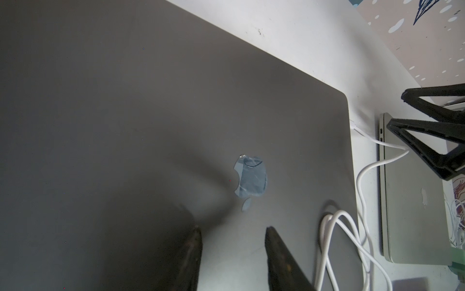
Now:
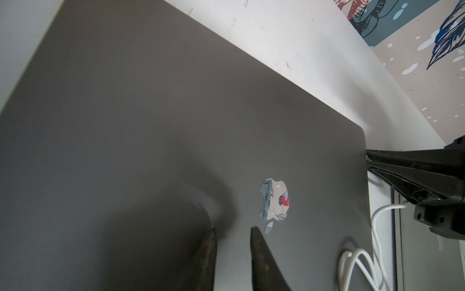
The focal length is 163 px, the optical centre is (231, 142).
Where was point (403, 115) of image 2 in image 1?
[390, 76]
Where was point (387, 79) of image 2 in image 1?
[372, 39]
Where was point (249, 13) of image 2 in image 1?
out of view
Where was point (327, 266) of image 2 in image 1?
[310, 231]
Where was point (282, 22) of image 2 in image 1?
out of view
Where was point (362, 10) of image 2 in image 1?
out of view
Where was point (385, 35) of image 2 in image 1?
out of view
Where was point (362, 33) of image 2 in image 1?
out of view
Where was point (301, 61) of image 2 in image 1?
[275, 27]
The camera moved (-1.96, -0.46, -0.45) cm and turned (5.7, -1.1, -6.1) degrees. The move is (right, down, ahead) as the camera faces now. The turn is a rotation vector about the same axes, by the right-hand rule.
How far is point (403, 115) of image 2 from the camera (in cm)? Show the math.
Match in image 1: (390, 76)
Lens distortion: small
Without the rotation = (390, 76) rotated by (-5.7, 1.1, 6.1) degrees = (397, 110)
Parallax in x = 397 - 403 = -6 px, too small to triangulate
Estimated depth: about 34.5 cm
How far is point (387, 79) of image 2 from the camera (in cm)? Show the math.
Match in image 1: (372, 39)
Lens distortion: small, but non-square pixels can throw off triangulation
Estimated depth: about 33.2 cm
